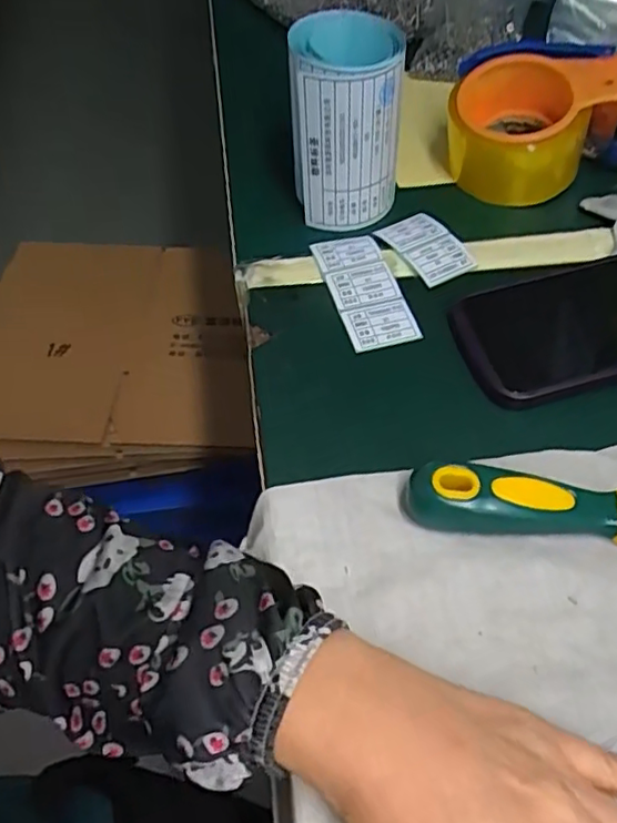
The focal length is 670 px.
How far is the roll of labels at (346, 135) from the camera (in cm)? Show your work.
Opposite edges: (346, 9), (346, 232)
Actual size ≈ 14.0 cm
Apparent size = 232 - 9 = 223 px
Distance from the camera = focal length × actual size / apparent size = 670 × 14.0 / 223 = 42.1 cm
